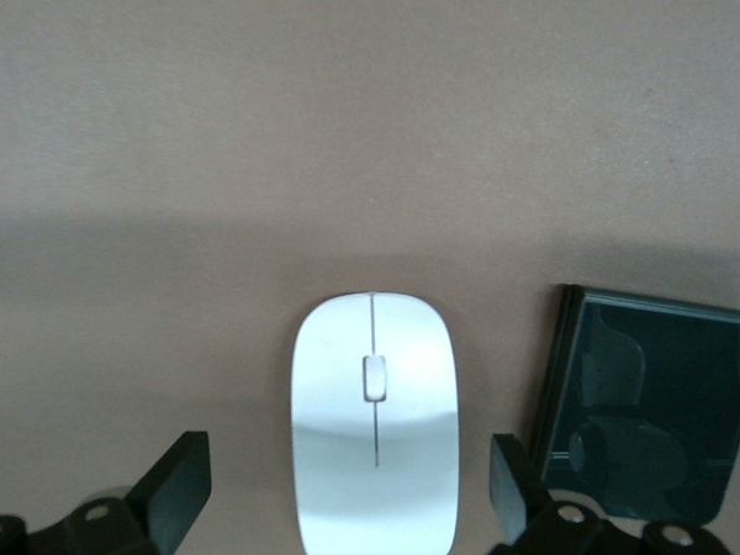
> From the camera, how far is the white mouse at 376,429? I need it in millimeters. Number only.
157
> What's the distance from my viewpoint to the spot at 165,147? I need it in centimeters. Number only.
16.6
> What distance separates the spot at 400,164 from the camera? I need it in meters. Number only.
0.167
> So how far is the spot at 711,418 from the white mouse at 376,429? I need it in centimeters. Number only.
12.0
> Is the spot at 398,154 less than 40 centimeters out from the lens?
Yes.
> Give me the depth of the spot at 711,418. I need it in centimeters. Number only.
16.7
